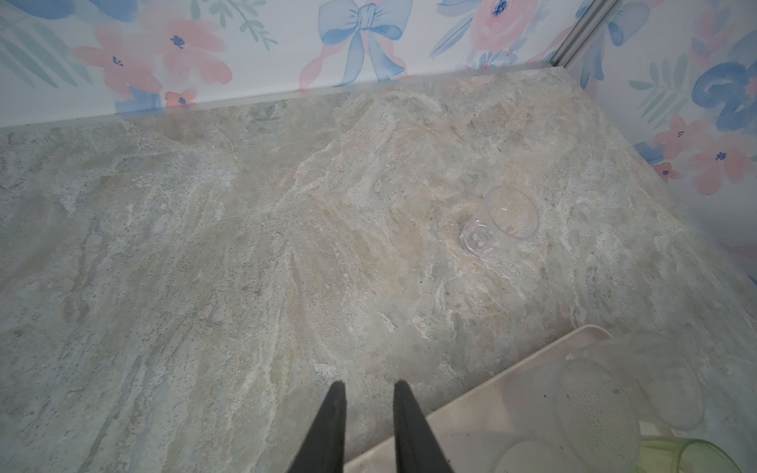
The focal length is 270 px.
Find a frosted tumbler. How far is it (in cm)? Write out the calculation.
Location: (503, 224)
Edge pixels: (477, 209), (522, 241)
Apparent size = √((522 - 477)² + (241 - 209)²) = 55 px
True size ≈ 7.4 cm
Distance from the camera = focal length × true size / apparent size = 270 × 7.4 / 55 = 36.3 cm
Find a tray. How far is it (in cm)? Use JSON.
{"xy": [477, 411], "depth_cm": 26.5}
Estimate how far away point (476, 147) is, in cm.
42.7
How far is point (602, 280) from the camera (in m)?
0.370
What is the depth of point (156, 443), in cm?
21.1
